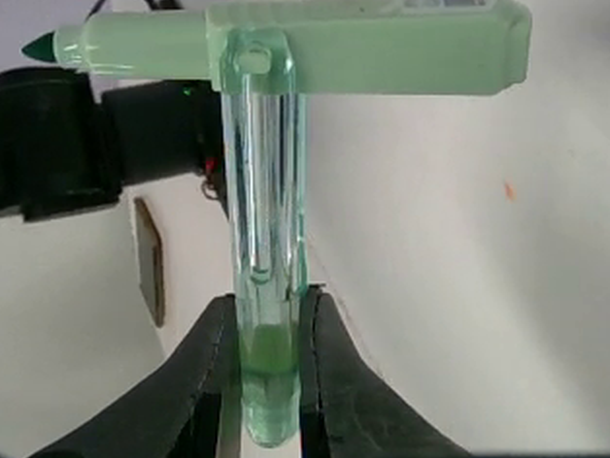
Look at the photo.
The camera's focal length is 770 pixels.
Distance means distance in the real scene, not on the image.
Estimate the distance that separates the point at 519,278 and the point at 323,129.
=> 13.6 centimetres.
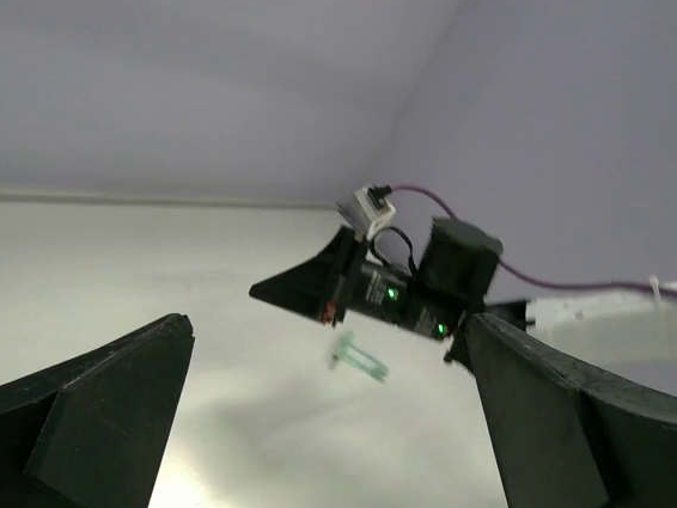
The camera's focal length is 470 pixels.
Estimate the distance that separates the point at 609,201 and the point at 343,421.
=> 53.3 centimetres.
